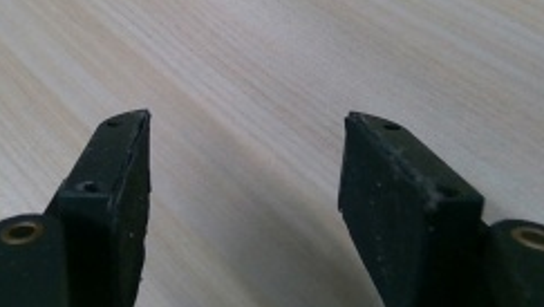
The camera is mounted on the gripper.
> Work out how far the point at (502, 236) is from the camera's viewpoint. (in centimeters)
Estimated at 7 cm.
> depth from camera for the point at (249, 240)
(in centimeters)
It's 13 cm away.
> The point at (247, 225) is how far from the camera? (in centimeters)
The point at (247, 225) sits about 13 cm away.
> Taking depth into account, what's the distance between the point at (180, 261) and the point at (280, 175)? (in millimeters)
Looks like 35 mm.
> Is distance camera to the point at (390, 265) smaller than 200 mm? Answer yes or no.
Yes
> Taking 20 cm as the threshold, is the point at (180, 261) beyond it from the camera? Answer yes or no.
No
